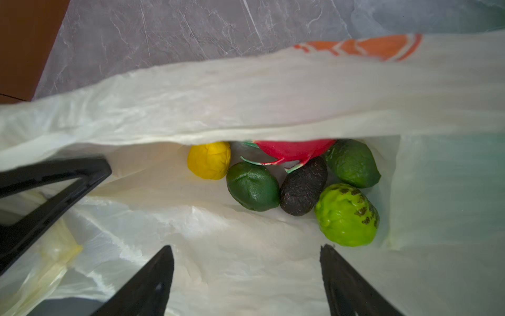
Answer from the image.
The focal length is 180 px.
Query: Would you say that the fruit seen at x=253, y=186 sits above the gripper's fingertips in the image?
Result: yes
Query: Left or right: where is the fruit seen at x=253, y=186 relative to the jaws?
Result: right
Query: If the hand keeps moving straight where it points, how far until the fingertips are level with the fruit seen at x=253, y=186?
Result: about 140 mm
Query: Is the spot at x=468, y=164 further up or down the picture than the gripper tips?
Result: up
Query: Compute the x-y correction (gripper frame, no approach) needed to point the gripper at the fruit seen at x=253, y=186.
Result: 11 mm to the right, then 63 mm down
